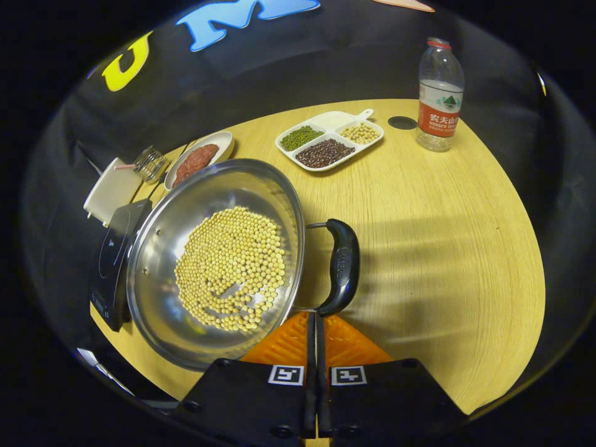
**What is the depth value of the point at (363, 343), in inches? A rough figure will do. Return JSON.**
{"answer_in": 3}

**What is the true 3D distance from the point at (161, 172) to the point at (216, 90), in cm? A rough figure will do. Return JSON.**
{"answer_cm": 33}

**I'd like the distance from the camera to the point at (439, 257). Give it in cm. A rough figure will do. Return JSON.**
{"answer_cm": 16}

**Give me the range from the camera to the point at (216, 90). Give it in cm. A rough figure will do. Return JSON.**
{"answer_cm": 40}

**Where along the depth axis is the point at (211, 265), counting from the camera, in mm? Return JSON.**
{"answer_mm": 235}

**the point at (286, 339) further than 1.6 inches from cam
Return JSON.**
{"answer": true}

